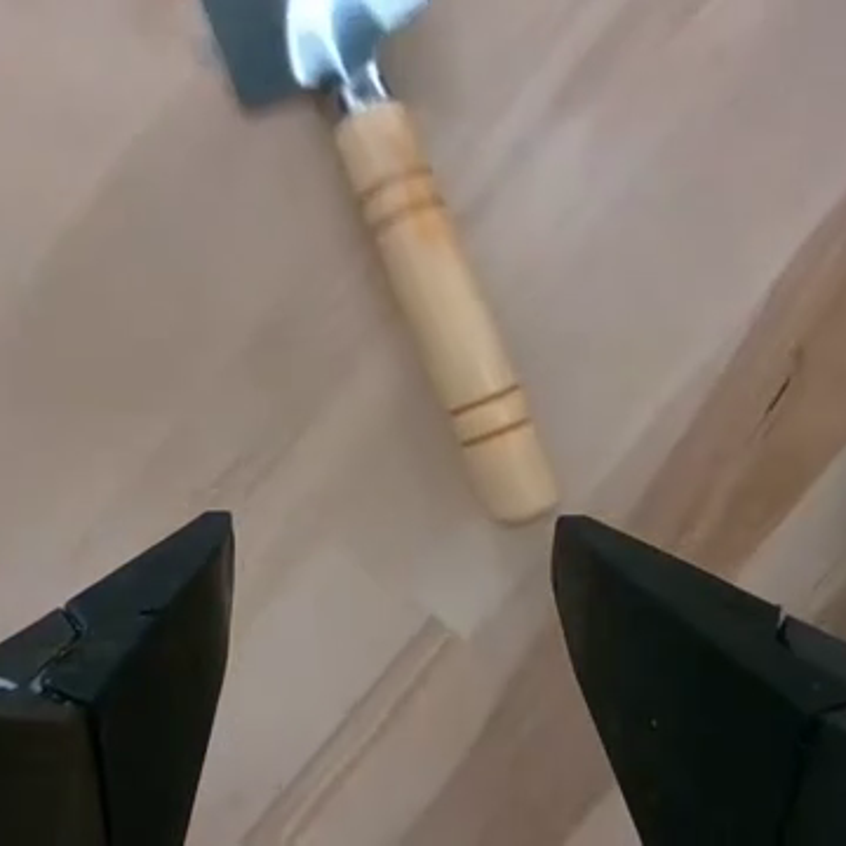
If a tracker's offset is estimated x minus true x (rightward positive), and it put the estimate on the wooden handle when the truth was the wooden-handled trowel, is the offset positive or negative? positive
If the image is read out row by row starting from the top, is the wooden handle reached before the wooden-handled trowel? no
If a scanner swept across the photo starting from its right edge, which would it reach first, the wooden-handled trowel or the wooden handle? the wooden handle
